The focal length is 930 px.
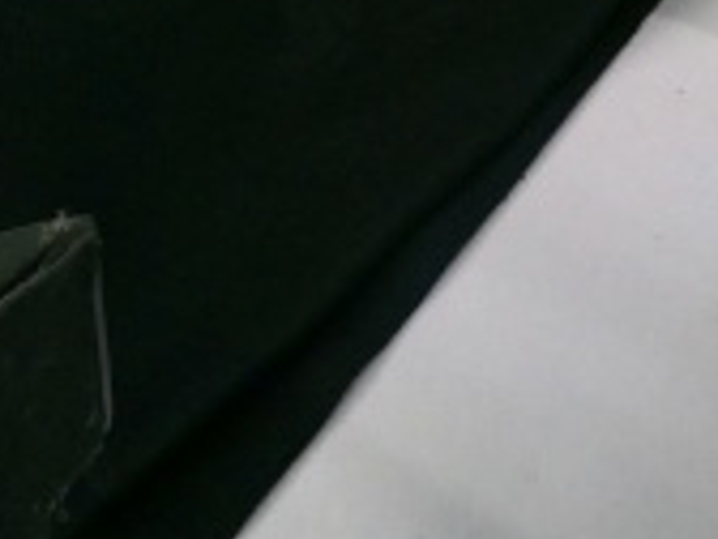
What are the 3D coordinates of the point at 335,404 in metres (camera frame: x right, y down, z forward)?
(-0.004, 0.025, 0.178)

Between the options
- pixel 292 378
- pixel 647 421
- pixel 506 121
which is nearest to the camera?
pixel 647 421

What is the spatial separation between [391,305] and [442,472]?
1.39 inches

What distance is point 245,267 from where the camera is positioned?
197 millimetres

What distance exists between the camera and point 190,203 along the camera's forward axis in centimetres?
21.0

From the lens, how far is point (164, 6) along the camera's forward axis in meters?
0.25

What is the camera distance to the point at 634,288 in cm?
17.7

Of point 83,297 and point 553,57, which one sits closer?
point 83,297

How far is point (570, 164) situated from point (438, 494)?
3.01 inches

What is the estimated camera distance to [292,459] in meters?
0.17

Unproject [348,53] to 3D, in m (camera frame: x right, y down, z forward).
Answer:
(-0.002, -0.054, 0.229)

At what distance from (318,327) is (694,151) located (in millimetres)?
87

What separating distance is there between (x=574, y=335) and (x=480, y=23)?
3.51 inches

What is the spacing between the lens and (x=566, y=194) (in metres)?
0.19

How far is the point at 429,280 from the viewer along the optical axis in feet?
0.61

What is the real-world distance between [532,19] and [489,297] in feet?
0.25

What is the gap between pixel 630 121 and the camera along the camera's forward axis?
200 millimetres

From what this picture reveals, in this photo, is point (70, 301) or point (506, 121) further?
point (506, 121)

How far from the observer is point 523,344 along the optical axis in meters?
0.18

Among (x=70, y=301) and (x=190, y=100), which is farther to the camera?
(x=190, y=100)

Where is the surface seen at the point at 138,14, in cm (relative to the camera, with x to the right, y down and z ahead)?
(-5.9, -6.9, 25.4)

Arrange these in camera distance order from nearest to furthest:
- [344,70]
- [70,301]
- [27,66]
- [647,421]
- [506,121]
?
1. [70,301]
2. [647,421]
3. [506,121]
4. [344,70]
5. [27,66]

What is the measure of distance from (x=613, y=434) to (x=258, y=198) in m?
0.09
